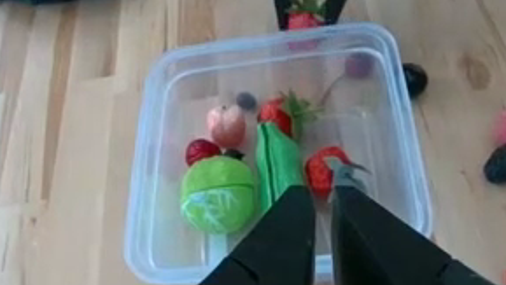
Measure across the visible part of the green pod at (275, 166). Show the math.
Physical size ≈ 3.0 cm
Edge pixels: (258, 168), (302, 165)
Size in the image = sqrt((302 - 258)^2 + (168 - 165)^2) = 44 px
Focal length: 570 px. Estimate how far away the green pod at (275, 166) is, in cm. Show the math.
Depth = focal length * physical size / size in the image = 570 * 3.0 / 44 = 38.9 cm
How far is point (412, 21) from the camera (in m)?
0.48
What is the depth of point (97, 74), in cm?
50.8
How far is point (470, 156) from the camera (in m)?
0.39
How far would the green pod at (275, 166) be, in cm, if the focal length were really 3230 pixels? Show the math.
Depth = focal length * physical size / size in the image = 3230 * 3.0 / 44 = 220.2 cm
